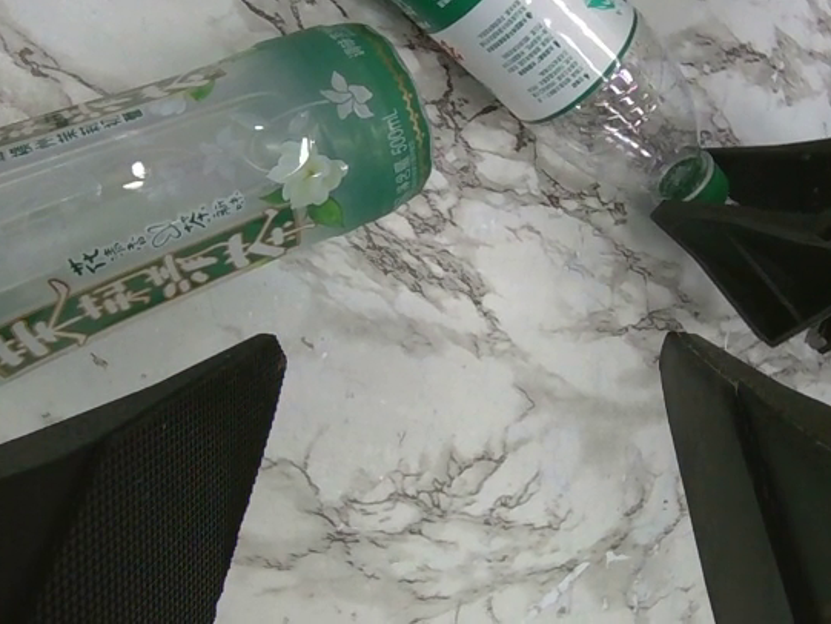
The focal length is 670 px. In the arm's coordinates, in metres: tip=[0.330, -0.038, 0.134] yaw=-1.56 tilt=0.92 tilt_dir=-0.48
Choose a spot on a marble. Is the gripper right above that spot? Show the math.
Marble: pixel (466, 500)
Where the gripper would land: (305, 284)
Error right in the image ≈ 0.072 m
Error up in the image ≈ -0.105 m
Image right, in the arm's axes = (cos(yaw), sin(yaw)) = (cos(-1.56), sin(-1.56)) = (0.011, -1.000)
Image up, in the arm's axes = (-sin(yaw), cos(yaw)) = (1.000, 0.011)
Move = error right · image right + error up · image up = 0.072 · (0.011, -1.000) + (-0.105) · (1.000, 0.011) = (-0.104, -0.073) m
New position = tip + move = (0.330, -0.038) + (-0.104, -0.073) = (0.226, -0.111) m
Length of the move = √((-0.104)² + (-0.073)²) = 0.127 m
Lined up (within 0.02 m)? 0.127 ≥ 0.02, so no
